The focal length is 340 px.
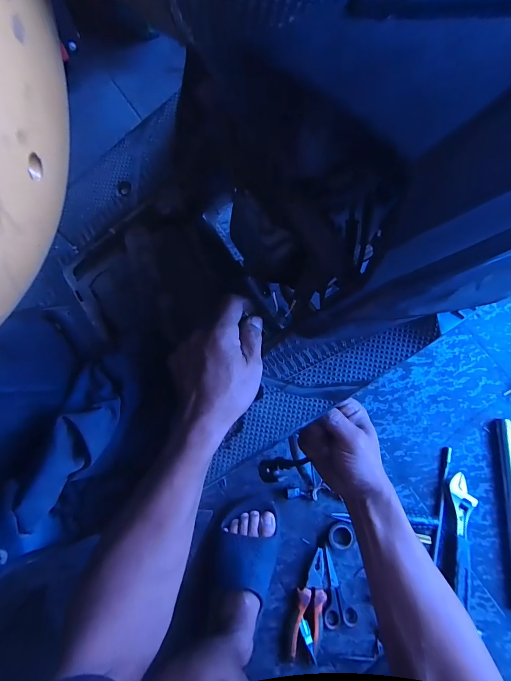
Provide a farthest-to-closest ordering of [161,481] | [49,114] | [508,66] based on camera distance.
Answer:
1. [161,481]
2. [508,66]
3. [49,114]

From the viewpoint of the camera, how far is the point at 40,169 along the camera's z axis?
0.101 meters

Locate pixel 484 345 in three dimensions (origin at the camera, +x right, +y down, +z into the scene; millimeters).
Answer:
(471, 11, 695)

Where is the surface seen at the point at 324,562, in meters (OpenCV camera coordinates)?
(0.123, 0.394, 0.601)

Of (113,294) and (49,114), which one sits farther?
(113,294)

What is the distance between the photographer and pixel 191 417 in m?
0.307

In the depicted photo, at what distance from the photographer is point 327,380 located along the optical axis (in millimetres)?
349

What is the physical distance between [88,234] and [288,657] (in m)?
0.727

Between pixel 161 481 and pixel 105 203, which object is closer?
pixel 161 481

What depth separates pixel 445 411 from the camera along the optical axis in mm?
667

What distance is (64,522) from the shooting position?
0.354 metres

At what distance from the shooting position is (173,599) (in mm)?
318

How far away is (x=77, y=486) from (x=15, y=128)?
35.2cm

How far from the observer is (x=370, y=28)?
11.3cm

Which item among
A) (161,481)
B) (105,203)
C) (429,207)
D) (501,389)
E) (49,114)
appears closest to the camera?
(49,114)

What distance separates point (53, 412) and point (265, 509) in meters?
0.432

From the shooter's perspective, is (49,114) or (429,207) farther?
(429,207)

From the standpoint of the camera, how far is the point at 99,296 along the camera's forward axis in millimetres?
415

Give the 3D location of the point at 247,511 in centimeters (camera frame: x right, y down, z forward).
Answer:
(-1.5, 30.9, 61.0)

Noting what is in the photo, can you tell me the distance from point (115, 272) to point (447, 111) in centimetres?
37.2

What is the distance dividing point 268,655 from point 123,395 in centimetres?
55.1

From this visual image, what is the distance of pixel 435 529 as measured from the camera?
611 mm

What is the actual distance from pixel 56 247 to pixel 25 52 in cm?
38.1
